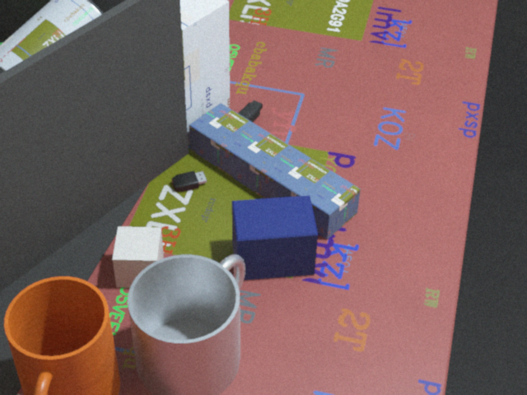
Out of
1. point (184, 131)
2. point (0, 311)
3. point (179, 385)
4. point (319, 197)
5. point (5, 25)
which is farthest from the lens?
point (5, 25)

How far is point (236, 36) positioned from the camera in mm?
1179

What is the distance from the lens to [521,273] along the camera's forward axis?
175.6cm

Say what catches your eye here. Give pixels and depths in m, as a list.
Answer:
- plug [188,181]: 0.991 m
- mug [187,313]: 0.874 m

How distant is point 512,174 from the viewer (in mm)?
1933

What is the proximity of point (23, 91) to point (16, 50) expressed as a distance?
3.61 inches

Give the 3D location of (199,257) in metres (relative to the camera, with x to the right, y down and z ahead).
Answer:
(-0.054, 0.051, 0.817)

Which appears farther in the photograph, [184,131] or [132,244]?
[184,131]

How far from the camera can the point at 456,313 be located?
5.544ft

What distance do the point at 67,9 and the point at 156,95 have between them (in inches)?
4.61

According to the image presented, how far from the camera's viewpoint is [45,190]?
87.6 cm

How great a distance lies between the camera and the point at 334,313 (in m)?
0.889

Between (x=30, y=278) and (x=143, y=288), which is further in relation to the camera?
(x=30, y=278)

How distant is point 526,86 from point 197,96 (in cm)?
130.0

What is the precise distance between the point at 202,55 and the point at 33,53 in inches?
7.23

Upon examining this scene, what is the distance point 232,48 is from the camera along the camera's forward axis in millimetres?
1162

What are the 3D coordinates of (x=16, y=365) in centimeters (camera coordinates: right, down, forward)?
(-19.5, 13.3, 76.4)

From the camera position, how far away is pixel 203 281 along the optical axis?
83.6 centimetres
